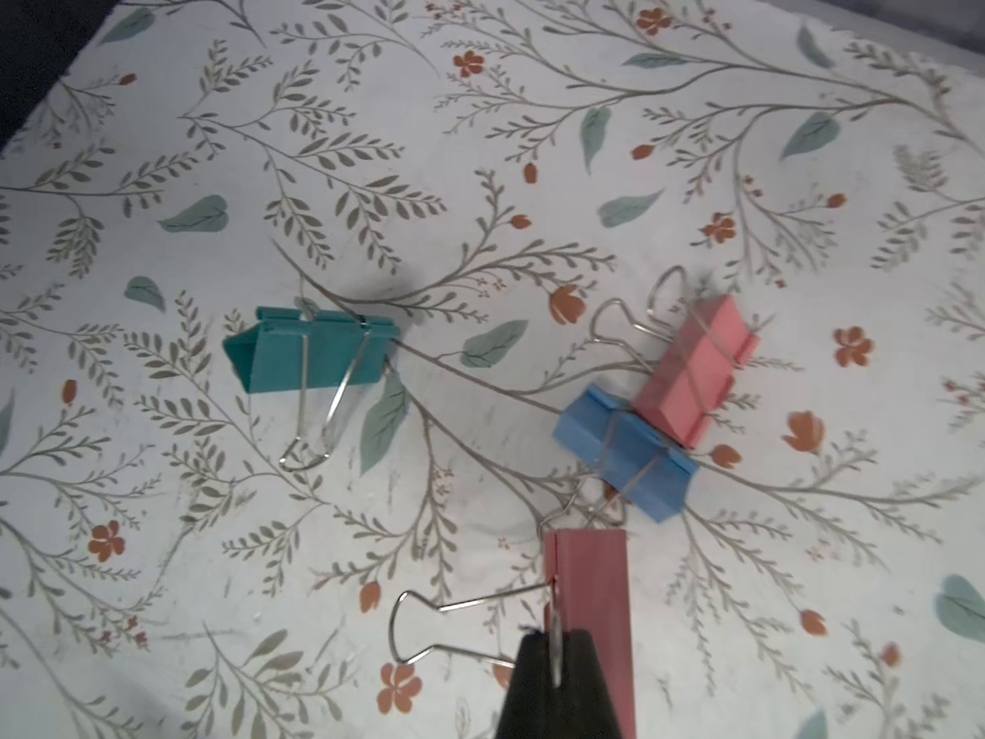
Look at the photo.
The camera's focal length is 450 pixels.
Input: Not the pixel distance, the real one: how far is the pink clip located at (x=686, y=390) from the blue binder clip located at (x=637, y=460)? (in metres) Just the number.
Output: 0.030
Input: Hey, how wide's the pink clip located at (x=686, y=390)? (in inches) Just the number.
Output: 1.1
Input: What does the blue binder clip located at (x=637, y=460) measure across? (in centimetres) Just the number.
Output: 2.5
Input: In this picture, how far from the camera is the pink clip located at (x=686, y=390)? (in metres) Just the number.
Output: 0.166
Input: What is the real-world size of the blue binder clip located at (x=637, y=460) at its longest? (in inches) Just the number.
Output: 2.1
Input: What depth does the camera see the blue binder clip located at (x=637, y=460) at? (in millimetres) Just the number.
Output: 166
